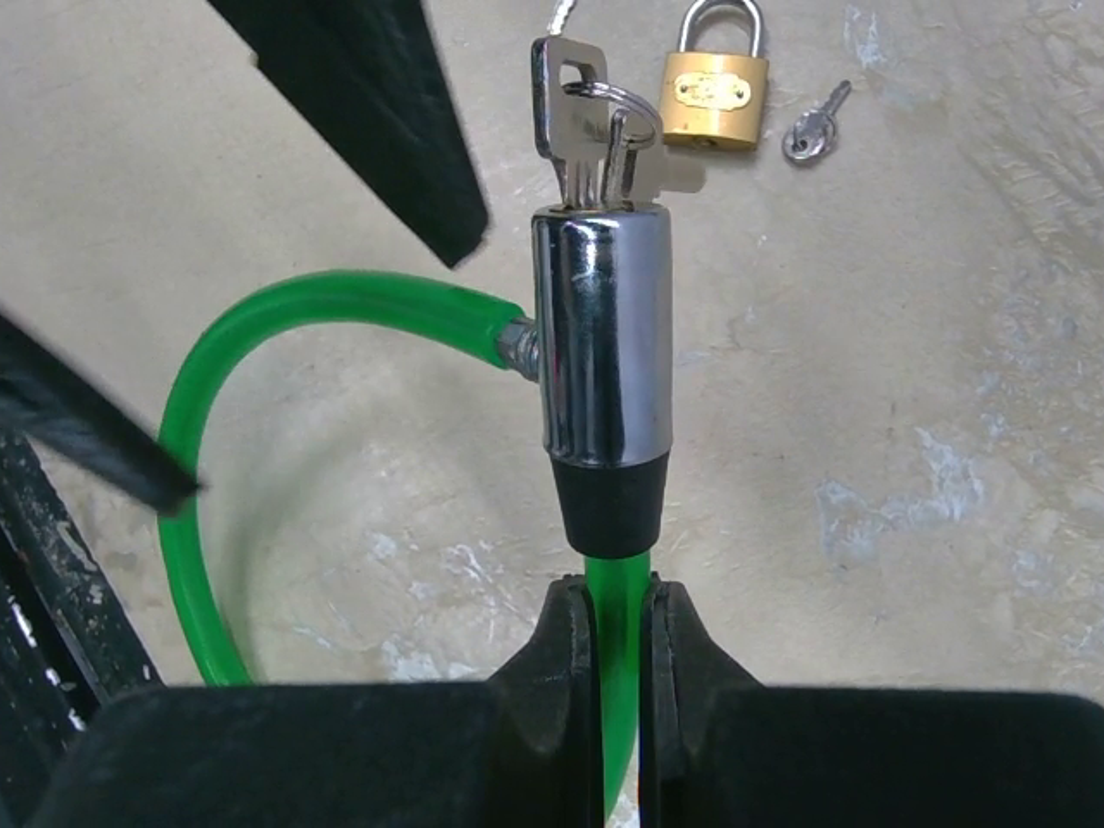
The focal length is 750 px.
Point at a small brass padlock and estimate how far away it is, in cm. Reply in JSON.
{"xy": [711, 102], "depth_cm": 26.1}
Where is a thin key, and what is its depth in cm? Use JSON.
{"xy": [808, 142], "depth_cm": 26.4}
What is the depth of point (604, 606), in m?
0.131
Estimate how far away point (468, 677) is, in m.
0.271
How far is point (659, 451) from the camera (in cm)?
12.4
